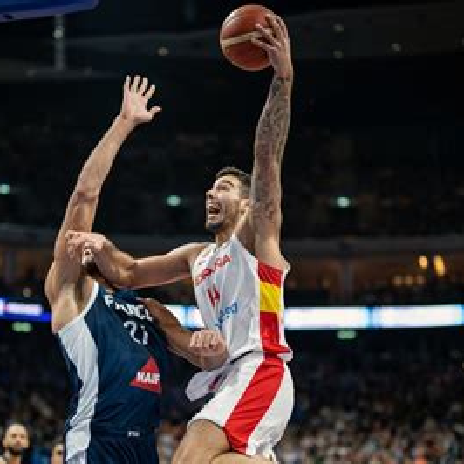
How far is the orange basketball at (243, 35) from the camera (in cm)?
542.6
